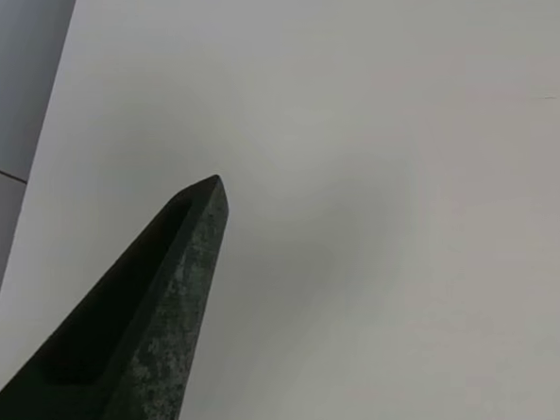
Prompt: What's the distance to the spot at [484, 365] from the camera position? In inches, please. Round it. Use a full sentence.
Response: The spot at [484, 365] is at a depth of 11 inches.

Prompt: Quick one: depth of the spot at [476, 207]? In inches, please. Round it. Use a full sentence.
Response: The estimated depth of the spot at [476, 207] from the camera is 12 inches.

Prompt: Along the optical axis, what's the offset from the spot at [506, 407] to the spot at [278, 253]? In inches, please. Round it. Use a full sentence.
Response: The spot at [278, 253] is more remote from the camera than the spot at [506, 407] by 2 inches.

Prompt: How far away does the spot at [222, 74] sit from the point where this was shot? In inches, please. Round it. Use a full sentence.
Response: The depth of the spot at [222, 74] is 14 inches.

